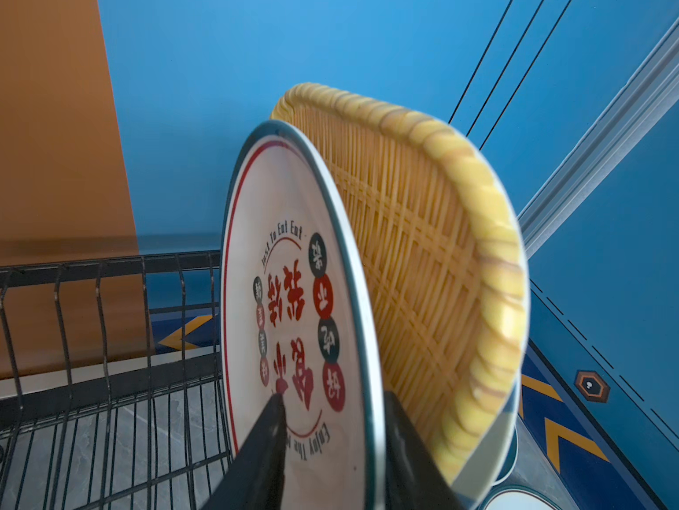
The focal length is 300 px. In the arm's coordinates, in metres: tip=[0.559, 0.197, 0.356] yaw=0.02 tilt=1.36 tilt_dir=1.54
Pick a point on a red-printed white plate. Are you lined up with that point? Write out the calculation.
Red-printed white plate: pixel (285, 264)
Going straight down, the gripper lands at: (335, 408)
Gap right in the picture ~ -0.024 m
Gap up in the picture ~ 0.069 m
Picture right, in the arm's axes = (cos(yaw), sin(yaw)) = (cos(0.02), sin(0.02)) = (1.000, 0.020)
Picture up, in the arm's axes = (-sin(yaw), cos(yaw)) = (-0.020, 1.000)
Move = gap right * picture right + gap up * picture up = -0.024 * (1.000, 0.020) + 0.069 * (-0.020, 1.000) = (-0.025, 0.069) m
Target = tip + move = (0.559, 0.197) + (-0.025, 0.069) = (0.534, 0.266) m
Length of the move = sqrt((-0.025)**2 + 0.069**2) = 0.073 m
Lined up (within 0.02 m)? 0.073 >= 0.02, so no
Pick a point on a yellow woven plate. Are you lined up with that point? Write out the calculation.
Yellow woven plate: pixel (423, 255)
Going straight down, the gripper lands at: (335, 408)
Gap right in the picture ~ 0.022 m
Gap up in the picture ~ 0.036 m
Picture right, in the arm's axes = (cos(yaw), sin(yaw)) = (cos(0.02), sin(0.02)) = (1.000, 0.020)
Picture up, in the arm's axes = (-sin(yaw), cos(yaw)) = (-0.020, 1.000)
Move = gap right * picture right + gap up * picture up = 0.022 * (1.000, 0.020) + 0.036 * (-0.020, 1.000) = (0.021, 0.036) m
Target = tip + move = (0.559, 0.197) + (0.021, 0.036) = (0.580, 0.233) m
Length of the move = sqrt(0.021**2 + 0.036**2) = 0.042 m
Lined up (within 0.02 m)? 0.042 >= 0.02, so no
